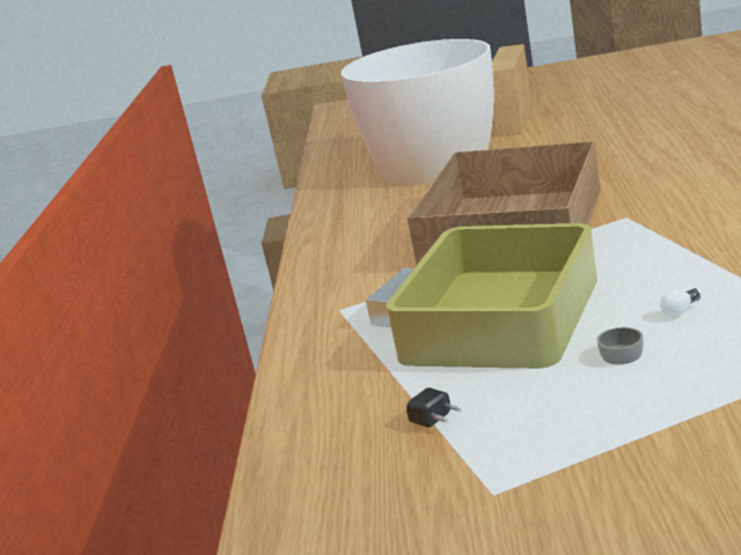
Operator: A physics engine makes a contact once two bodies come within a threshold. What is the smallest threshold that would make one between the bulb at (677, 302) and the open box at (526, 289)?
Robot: about 3.2 inches
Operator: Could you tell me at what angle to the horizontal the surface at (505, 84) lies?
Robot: about 90°
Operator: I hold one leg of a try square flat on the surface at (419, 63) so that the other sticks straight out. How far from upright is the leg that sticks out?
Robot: about 86°
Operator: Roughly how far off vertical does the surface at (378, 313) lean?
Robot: about 0°
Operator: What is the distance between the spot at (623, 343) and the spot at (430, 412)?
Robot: about 8.3 inches
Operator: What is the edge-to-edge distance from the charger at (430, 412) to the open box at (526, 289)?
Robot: about 2.8 inches
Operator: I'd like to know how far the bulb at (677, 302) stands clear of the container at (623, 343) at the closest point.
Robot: about 2.1 inches
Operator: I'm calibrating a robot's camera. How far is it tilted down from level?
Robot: about 23°
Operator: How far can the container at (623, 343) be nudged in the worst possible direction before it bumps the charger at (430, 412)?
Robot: about 5.9 inches
